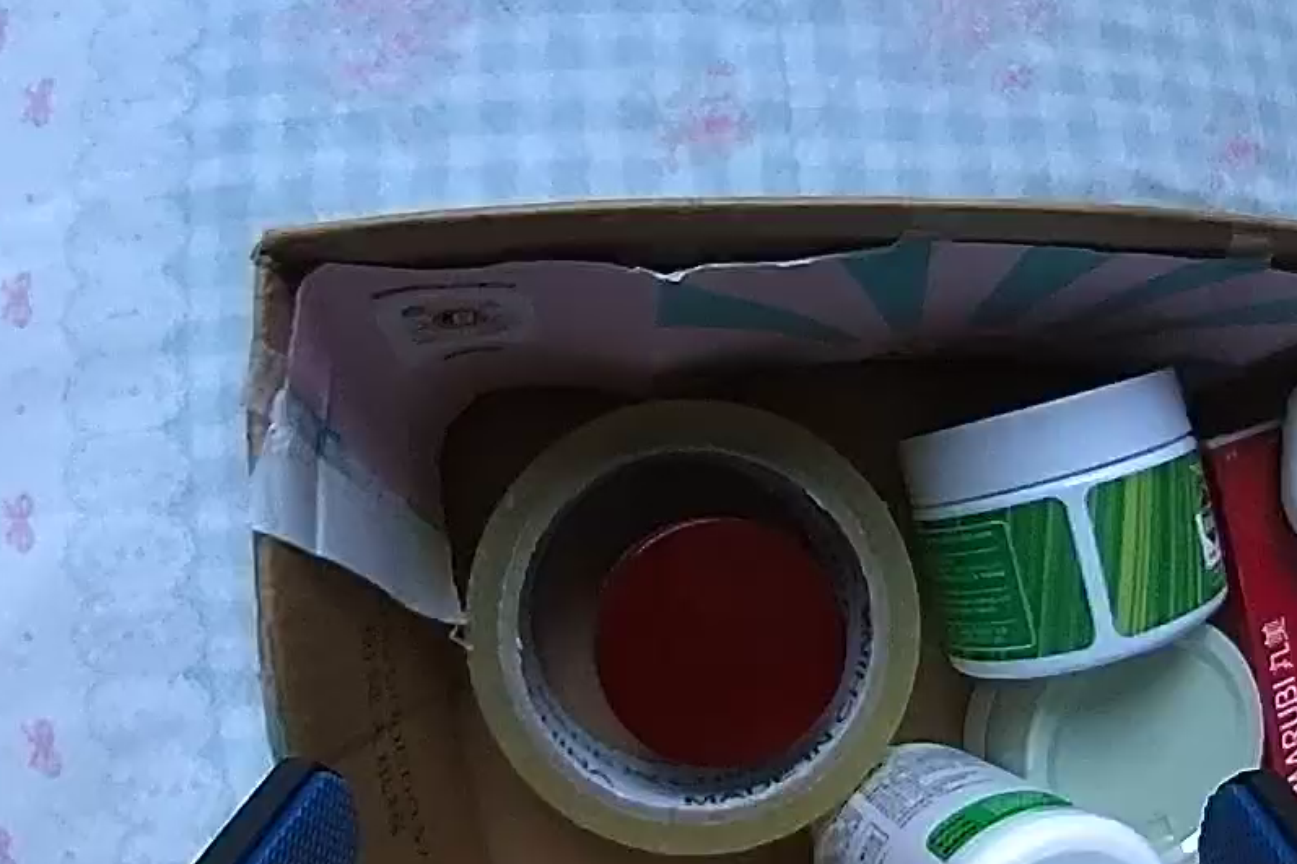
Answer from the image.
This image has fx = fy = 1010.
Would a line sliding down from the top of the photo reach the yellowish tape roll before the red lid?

yes

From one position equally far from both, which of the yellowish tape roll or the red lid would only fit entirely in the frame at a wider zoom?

the yellowish tape roll

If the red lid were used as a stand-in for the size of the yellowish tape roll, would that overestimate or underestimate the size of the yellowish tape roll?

underestimate

